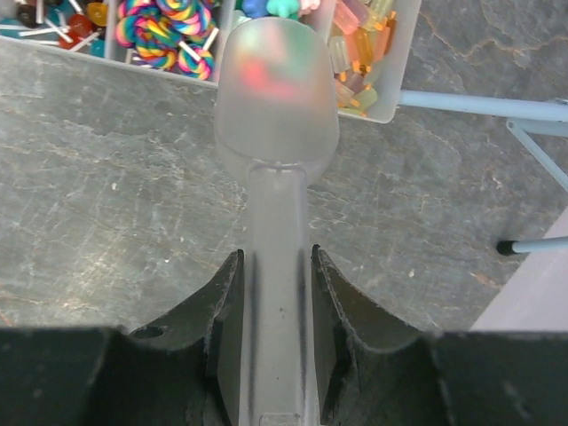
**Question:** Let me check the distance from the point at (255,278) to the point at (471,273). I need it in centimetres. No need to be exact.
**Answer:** Approximately 43 cm.

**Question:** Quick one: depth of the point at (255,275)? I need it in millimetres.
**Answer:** Approximately 139 mm.

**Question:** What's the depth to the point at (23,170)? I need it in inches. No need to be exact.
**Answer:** About 11 in.

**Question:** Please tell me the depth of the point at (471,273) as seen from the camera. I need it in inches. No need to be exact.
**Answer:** 19 in or so.

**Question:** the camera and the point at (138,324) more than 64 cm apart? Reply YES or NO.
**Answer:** NO

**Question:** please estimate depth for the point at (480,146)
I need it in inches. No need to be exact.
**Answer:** It's roughly 17 in from the lens.

